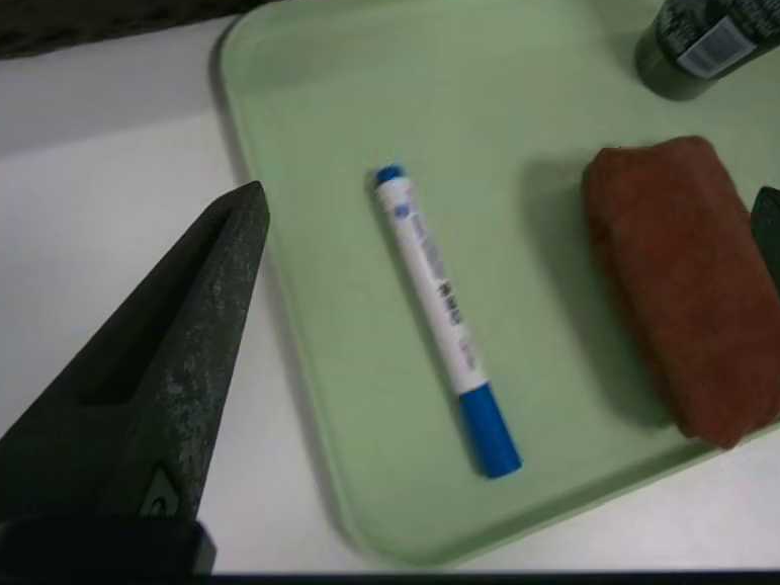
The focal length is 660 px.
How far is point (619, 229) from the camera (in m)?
0.274
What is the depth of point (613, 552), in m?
0.287
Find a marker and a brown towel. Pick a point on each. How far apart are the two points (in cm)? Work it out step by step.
Marker: at (488, 434), depth ~ 27.6 cm
Brown towel: at (668, 219), depth ~ 27.7 cm
Gap in the image plane ~ 11.9 cm
Depth gap = 27.7 - 27.6 = 0.1 cm
Straight-line distance = sqrt(gap in the image plane**2 + depth gap**2) = sqrt(11.9**2 + 0.1**2) = 11.9 cm
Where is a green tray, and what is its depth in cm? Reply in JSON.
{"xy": [456, 75], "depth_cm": 33.9}
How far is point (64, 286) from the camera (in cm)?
27.6
